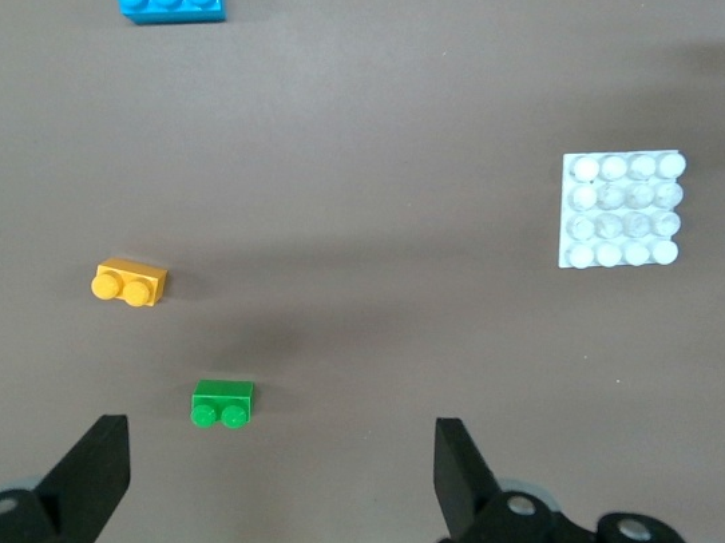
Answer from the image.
[INFO] the yellow block estimated length (mm): 67
[INFO] the green brick span across (mm): 64
[INFO] the yellow block camera distance (mm): 528
